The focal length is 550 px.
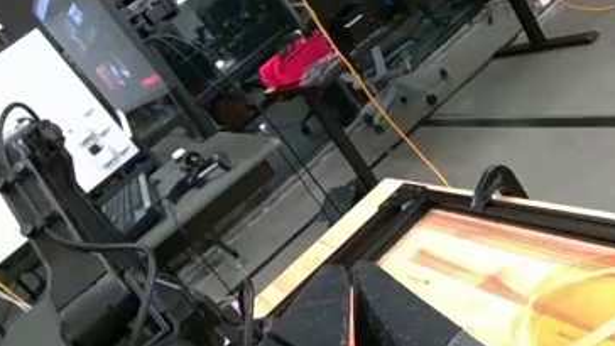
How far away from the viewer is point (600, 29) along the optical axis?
131.84 inches

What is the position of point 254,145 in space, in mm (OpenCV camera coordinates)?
(-114, -56, 1172)

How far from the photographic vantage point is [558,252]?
22.79 inches

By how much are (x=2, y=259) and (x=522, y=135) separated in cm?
308.4

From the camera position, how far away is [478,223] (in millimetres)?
712

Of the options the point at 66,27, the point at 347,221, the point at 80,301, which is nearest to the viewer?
the point at 80,301

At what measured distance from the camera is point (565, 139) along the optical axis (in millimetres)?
2591

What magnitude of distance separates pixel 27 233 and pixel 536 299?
1.601 feet

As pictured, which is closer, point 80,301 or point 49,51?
point 80,301

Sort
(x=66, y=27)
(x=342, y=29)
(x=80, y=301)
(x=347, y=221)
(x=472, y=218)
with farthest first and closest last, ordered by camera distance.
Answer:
(x=342, y=29) → (x=66, y=27) → (x=347, y=221) → (x=472, y=218) → (x=80, y=301)

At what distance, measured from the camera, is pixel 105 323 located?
44.1cm

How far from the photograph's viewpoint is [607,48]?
3099 millimetres

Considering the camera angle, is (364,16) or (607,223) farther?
(364,16)

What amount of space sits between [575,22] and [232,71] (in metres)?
2.28

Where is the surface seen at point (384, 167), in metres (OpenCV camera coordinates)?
(0.491, -0.029, 3.542)

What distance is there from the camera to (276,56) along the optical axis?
3141 millimetres

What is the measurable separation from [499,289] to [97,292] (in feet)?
1.33

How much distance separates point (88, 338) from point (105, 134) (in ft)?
10.40

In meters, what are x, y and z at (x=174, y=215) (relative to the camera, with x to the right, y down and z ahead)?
(-0.259, 0.083, 1.064)

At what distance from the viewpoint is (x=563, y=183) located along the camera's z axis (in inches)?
91.36

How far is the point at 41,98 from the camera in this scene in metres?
3.30

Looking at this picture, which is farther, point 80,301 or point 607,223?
point 607,223

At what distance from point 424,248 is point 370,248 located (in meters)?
0.09
